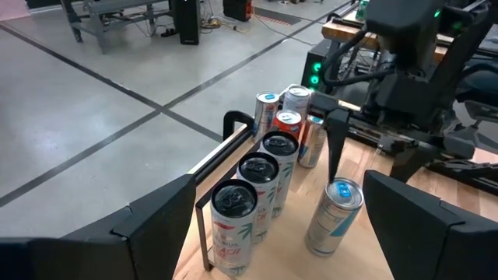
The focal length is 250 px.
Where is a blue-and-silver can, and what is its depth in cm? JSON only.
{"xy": [334, 218], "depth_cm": 34.3}
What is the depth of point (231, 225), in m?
0.28
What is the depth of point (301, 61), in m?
3.27
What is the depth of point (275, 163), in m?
0.34
